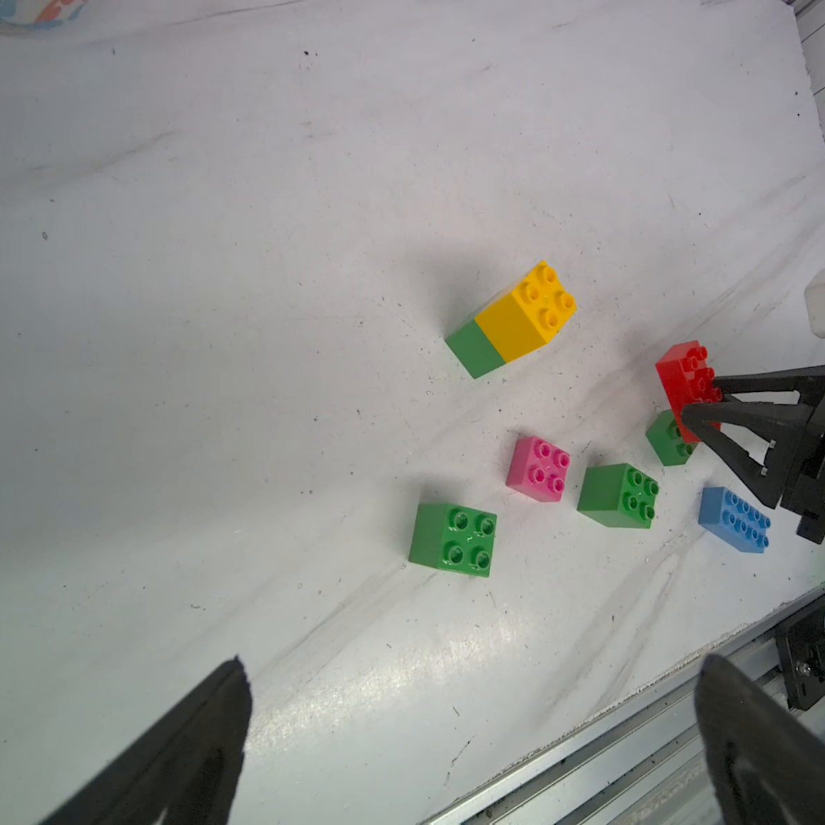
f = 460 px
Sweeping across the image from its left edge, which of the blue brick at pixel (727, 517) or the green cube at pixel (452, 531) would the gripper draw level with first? The green cube
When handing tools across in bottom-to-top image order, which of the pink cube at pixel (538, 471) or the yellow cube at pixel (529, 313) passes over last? The yellow cube
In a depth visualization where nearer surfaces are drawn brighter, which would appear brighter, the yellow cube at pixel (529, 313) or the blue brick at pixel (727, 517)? The yellow cube
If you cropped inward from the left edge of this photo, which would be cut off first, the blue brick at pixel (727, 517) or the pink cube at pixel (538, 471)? The pink cube
